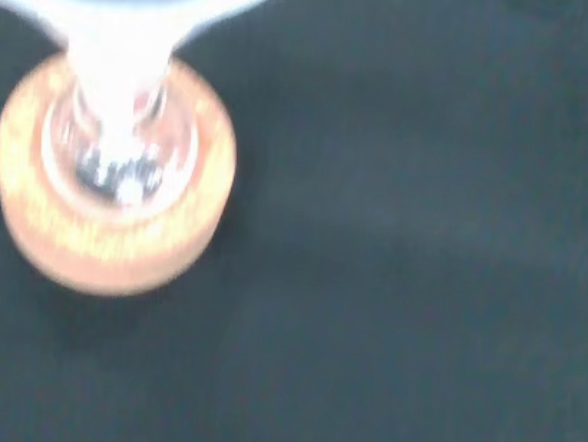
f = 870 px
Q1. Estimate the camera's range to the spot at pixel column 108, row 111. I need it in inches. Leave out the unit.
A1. 9.9

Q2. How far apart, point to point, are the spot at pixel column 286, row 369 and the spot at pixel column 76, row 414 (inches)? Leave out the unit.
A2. 2.8

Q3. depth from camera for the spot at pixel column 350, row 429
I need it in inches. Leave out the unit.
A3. 12.1

